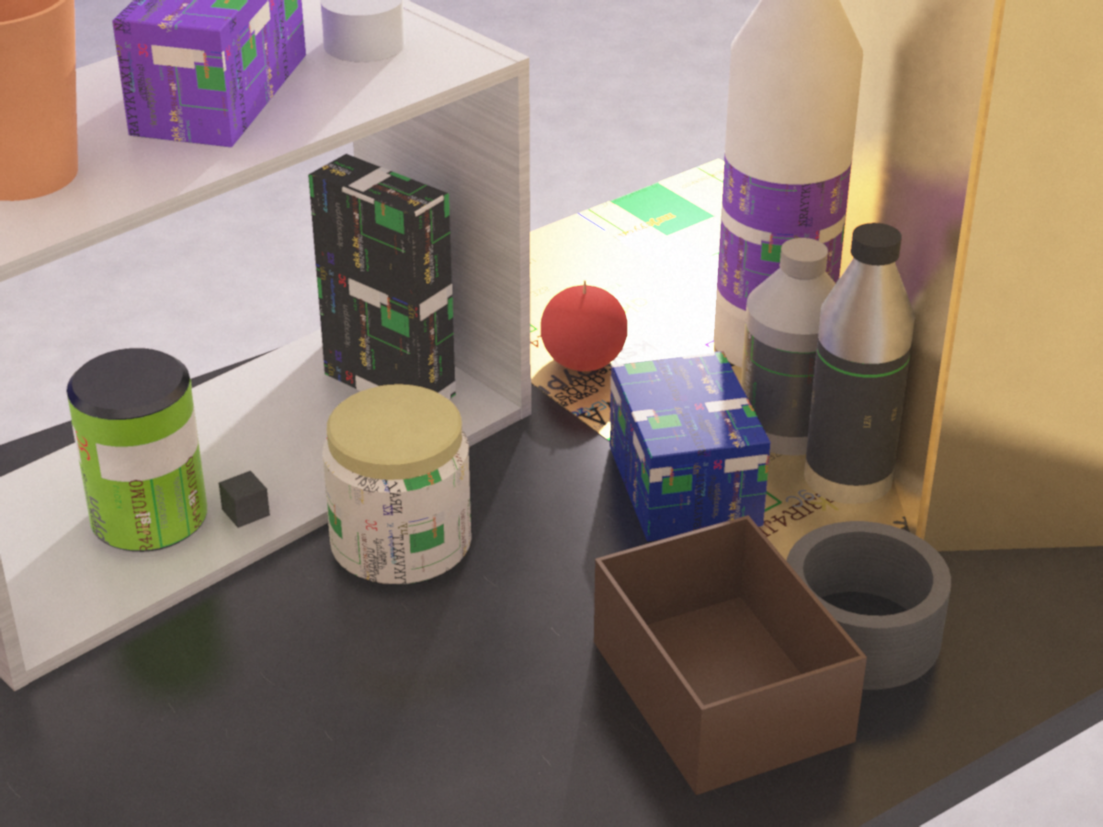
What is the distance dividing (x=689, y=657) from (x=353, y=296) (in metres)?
0.352

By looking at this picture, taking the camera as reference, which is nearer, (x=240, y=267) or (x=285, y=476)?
(x=285, y=476)

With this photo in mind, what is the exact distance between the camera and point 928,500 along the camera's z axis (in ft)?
3.846

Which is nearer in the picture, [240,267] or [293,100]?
[293,100]

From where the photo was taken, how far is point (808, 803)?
1.021 m

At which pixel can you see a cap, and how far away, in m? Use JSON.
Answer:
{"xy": [362, 28], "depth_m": 1.139}

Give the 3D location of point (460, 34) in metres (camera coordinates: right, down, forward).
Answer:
(-0.057, -0.239, 1.184)

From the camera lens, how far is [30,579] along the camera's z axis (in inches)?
45.53

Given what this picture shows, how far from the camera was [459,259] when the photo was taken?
1288 millimetres

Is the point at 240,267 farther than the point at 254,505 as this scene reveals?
Yes

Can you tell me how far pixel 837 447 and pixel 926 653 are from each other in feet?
0.555

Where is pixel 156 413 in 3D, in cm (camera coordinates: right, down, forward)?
(-23.5, 0.0, 111.9)

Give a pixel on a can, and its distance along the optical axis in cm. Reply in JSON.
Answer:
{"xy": [138, 448], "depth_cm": 112.7}

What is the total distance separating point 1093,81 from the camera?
1.007 meters

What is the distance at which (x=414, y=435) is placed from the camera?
1.130 meters

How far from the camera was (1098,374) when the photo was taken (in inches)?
44.09

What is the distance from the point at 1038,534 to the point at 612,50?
227.3 cm

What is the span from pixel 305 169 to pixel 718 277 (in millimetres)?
1725

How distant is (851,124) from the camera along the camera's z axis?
1261 mm
